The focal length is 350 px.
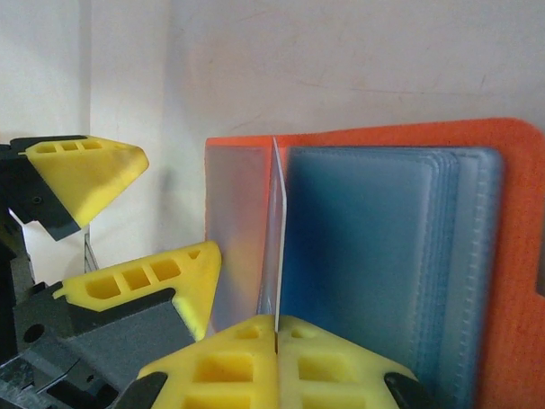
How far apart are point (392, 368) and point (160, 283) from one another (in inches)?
3.60

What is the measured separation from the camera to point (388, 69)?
9.5 centimetres

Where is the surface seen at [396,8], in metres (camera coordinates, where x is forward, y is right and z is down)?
(0.092, 0.032, -0.051)

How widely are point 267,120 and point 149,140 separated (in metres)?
0.170

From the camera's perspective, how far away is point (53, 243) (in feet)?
1.975

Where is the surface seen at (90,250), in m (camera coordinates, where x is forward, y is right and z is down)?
(0.567, -0.295, 0.074)

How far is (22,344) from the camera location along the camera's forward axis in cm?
10.6

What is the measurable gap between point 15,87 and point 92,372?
1.785 ft

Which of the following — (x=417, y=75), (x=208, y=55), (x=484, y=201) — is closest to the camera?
(x=484, y=201)

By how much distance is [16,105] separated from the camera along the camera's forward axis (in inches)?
20.28

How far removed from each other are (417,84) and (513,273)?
0.161ft

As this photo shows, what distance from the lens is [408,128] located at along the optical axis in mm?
89

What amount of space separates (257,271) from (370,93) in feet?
0.262

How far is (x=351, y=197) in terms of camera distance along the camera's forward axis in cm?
8.7

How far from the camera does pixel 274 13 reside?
137mm

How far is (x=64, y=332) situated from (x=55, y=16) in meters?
0.572

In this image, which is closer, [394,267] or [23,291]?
[394,267]

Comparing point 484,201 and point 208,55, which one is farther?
point 208,55

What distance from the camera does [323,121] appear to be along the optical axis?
116mm

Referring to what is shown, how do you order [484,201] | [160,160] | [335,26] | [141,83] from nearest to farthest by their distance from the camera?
[484,201]
[335,26]
[160,160]
[141,83]

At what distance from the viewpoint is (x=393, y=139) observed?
93mm

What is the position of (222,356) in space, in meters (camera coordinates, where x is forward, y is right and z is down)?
(0.072, -0.010, 0.031)

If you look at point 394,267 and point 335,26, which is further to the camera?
point 335,26
